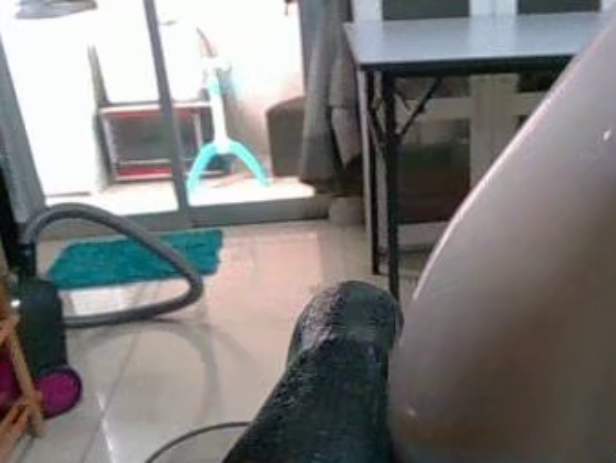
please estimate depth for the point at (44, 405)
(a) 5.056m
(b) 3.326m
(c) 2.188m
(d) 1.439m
(d) 1.439m
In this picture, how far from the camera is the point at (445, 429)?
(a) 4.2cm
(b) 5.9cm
(b) 5.9cm
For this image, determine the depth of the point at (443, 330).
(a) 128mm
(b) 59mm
(b) 59mm
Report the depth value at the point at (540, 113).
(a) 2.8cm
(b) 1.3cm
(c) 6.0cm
(c) 6.0cm
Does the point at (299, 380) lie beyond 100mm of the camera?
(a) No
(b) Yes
(a) No
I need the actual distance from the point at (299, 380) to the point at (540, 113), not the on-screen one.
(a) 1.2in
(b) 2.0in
(a) 1.2in
